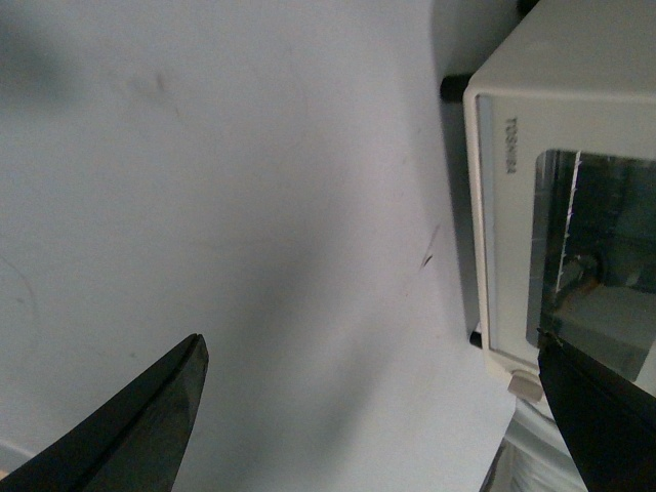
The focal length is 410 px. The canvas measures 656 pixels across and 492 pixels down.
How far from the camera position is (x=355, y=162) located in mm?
216

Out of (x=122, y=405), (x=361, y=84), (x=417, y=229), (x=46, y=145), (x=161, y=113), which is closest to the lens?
(x=122, y=405)

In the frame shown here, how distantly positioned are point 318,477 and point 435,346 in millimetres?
166

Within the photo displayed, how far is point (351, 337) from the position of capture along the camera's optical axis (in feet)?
0.855

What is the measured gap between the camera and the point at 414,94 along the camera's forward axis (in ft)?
0.793

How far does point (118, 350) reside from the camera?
140 millimetres

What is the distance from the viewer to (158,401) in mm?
76

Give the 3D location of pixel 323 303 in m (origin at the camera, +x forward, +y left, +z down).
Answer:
(0.228, 0.002, 0.029)

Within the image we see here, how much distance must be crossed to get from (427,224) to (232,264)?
177 mm

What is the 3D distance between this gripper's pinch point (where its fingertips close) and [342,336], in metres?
0.154

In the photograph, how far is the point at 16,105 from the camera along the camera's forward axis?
0.102 meters

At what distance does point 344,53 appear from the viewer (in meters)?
0.188

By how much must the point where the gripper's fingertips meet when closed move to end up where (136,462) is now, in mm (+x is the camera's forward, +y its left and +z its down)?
(-30, 42, 16)

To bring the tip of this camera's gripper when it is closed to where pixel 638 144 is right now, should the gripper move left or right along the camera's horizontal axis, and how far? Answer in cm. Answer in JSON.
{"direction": "right", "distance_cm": 14.4}

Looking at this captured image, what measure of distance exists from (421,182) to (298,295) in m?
0.125

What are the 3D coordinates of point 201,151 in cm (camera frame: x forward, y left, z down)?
(14.5, 4.5, -3.6)

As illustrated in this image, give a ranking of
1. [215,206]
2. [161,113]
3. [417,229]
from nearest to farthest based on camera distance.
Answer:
[161,113] < [215,206] < [417,229]

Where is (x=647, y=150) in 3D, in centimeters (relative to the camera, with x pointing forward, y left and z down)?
(20.0, -15.7, -5.0)

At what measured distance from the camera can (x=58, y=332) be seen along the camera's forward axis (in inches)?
4.88

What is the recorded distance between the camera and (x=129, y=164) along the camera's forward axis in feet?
0.416

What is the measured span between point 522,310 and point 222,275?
276 millimetres

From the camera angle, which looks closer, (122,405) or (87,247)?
(122,405)

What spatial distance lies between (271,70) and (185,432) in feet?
0.428

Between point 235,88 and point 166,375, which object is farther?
point 235,88

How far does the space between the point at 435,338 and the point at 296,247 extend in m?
0.231

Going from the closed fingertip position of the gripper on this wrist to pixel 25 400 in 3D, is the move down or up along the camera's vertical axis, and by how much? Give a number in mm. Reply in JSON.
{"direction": "down", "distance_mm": 23}

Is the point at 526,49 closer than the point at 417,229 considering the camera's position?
Yes
